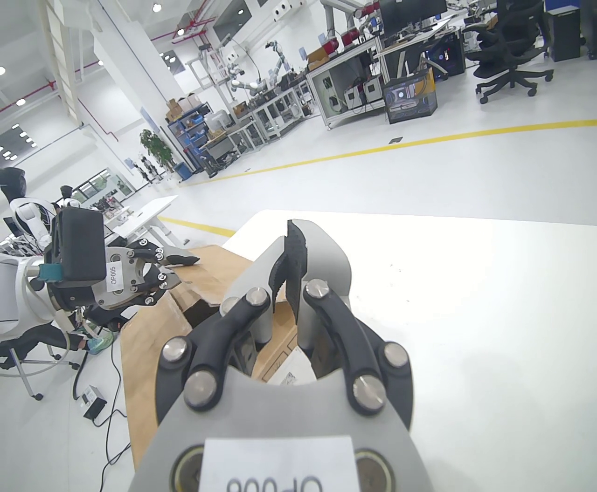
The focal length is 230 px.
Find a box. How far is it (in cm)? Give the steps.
Location: (411, 96)
Edges: (385, 101), (434, 90)
Span in pixels = sqrt((434 - 385)^2 + (101 - 90)^2) = 50 px
Physical span ≈ 53.0 cm
Distance from the camera = focal length * physical span / span in pixels = 230 * 53.0 / 50 = 243.8 cm
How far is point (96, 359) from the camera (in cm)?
173.5
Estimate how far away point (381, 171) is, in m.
1.966
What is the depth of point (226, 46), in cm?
540.0
